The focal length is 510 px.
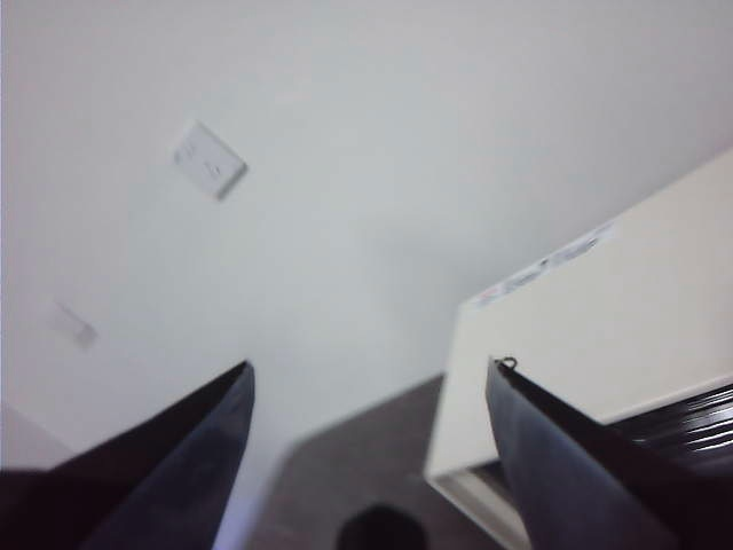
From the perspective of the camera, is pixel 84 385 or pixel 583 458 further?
pixel 84 385

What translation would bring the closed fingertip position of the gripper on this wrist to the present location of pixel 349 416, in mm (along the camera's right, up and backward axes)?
(-50, -250, -862)

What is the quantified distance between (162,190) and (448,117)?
44.2 cm

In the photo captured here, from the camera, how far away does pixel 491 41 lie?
55.4 cm

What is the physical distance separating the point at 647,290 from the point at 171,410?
1.108ft

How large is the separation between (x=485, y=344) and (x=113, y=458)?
39.7 centimetres

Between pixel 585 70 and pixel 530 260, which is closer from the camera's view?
pixel 585 70

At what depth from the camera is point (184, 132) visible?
0.710m

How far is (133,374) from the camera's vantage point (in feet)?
3.378

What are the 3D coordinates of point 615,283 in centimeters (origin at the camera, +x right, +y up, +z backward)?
(17.7, -0.7, -38.2)

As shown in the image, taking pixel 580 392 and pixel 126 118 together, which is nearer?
pixel 580 392

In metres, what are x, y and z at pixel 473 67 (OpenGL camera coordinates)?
(0.108, 0.228, -0.572)

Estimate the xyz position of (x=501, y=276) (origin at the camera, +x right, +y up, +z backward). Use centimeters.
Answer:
(17.5, -0.5, -72.1)

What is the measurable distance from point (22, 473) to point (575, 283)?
412mm

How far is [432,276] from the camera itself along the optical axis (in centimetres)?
75.1

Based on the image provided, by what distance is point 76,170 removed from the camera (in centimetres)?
79.5

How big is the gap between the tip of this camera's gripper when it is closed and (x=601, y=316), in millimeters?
283

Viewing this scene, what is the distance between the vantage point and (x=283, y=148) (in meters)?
0.689

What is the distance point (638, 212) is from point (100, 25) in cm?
67.1

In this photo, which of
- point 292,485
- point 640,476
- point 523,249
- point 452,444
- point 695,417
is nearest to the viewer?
point 640,476

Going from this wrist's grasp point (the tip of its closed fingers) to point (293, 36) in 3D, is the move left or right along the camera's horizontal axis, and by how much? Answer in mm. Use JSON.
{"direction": "left", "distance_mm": 95}

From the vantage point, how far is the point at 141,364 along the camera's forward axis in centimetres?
101.0

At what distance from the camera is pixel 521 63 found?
55.8 cm

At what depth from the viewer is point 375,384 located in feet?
3.044

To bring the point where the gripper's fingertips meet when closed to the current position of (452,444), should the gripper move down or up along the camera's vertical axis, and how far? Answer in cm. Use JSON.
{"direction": "down", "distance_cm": 10.3}

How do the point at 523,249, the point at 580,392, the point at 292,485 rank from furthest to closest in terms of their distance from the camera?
1. the point at 292,485
2. the point at 523,249
3. the point at 580,392

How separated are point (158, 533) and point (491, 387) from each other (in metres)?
0.080
